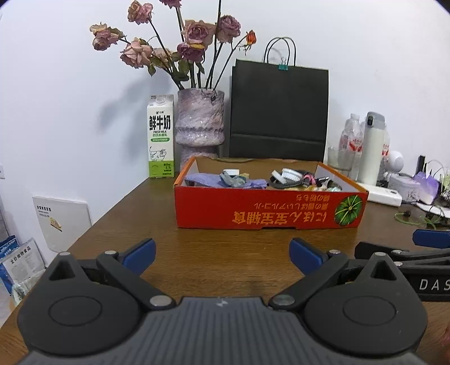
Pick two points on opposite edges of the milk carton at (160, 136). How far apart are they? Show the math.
Actual span ~ 7.3 cm
Endpoints: (147, 136), (174, 136)
Span in pixels = 174 - 147 = 27 px
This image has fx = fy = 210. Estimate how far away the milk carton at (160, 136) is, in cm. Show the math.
Distance = focal length * actual span / span in pixels = 210 * 7.3 / 27 = 56.8 cm
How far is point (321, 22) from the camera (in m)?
0.475
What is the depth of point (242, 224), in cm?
31.9
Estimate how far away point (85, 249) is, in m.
0.246
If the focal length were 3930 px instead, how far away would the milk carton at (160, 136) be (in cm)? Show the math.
Distance = focal length * actual span / span in pixels = 3930 * 7.3 / 27 = 1062.6 cm
